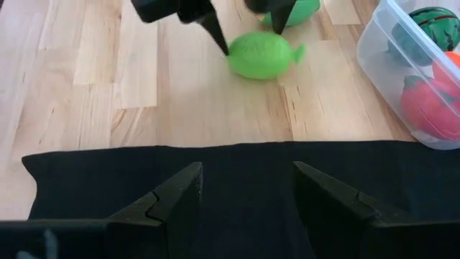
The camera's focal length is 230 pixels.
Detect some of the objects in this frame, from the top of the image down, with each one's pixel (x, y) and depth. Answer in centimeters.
toy watermelon: [440, 24], 23.6 cm
green toy fruit: [261, 55], 23.8 cm
clear plastic container: [421, 84], 21.8 cm
toy watermelon: [433, 107], 21.7 cm
black cloth: [249, 211], 20.2 cm

